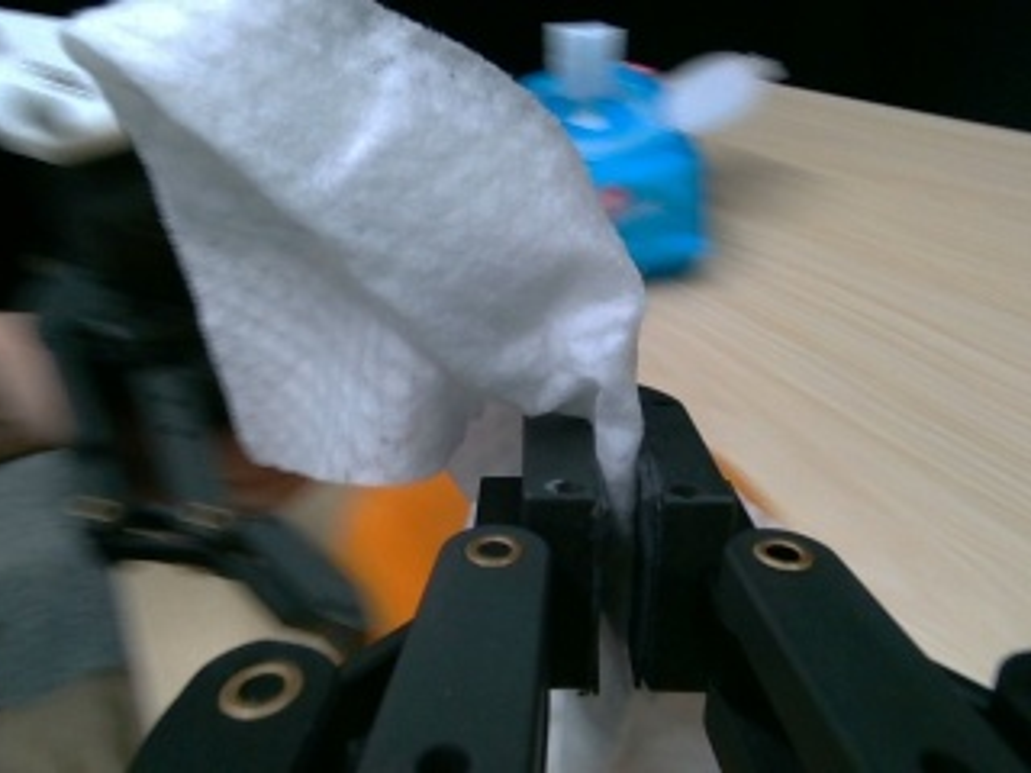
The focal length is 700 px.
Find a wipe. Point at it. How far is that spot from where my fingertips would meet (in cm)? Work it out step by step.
Where the fingertips would meet: pixel (583, 427), depth ≈ 11.2 cm
Wipe: pixel (417, 285), depth ≈ 8.3 cm
Forward = object depth − fingertip depth = 8.3 − 11.2 = -2.9 cm
Right of the fingertips ≈ -2.2 cm
Down from the fingertips ≈ -1.9 cm
Straight-line distance = √(forward² + right² + down²) = √((-2.9)² + (-2.2)² + (-1.9)²) = 4.1 cm
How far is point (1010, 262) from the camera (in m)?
0.364
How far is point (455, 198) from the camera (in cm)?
8.0
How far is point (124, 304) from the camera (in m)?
0.175
